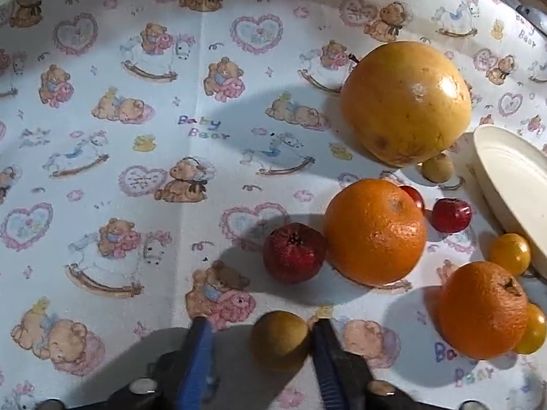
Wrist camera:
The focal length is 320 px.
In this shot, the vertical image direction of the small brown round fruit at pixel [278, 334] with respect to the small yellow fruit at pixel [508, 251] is down.
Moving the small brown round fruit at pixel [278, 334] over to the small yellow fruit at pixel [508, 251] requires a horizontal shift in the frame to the right.
